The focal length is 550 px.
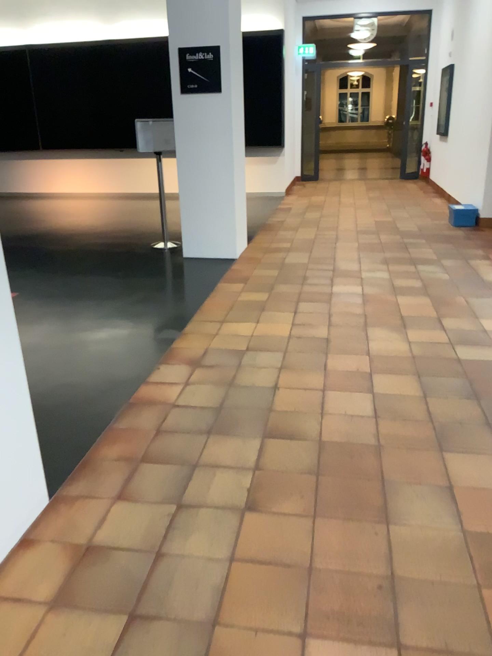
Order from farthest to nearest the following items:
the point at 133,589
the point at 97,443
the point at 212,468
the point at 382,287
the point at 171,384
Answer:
the point at 382,287
the point at 171,384
the point at 97,443
the point at 212,468
the point at 133,589

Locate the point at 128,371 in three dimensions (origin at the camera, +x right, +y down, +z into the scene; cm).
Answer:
(-67, 29, 315)

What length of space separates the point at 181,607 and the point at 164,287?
340cm

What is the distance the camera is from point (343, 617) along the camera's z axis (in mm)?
1555

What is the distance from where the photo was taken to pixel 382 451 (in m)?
2.33

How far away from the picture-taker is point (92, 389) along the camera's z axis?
294 cm

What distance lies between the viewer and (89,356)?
11.0 ft

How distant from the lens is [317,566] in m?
1.73

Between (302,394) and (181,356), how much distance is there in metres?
0.86

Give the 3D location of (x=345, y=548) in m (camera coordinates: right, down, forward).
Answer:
(0.33, 0.75, 1.80)

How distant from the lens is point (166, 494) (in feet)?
6.88

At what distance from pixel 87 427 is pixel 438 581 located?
1637mm

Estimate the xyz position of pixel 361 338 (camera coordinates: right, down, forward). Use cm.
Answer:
(75, 11, 354)

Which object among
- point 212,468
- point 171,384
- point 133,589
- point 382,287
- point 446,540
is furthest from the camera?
point 382,287

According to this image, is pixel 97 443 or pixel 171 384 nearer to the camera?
pixel 97 443

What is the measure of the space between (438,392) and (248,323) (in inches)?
57.4

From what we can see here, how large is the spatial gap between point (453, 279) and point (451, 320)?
1049mm

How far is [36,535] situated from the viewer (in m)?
1.89

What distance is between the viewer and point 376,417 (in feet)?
8.52

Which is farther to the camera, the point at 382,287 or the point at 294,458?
the point at 382,287

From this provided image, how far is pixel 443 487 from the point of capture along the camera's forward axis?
82.7 inches

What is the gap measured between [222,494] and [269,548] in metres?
0.33

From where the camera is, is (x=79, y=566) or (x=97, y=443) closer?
(x=79, y=566)
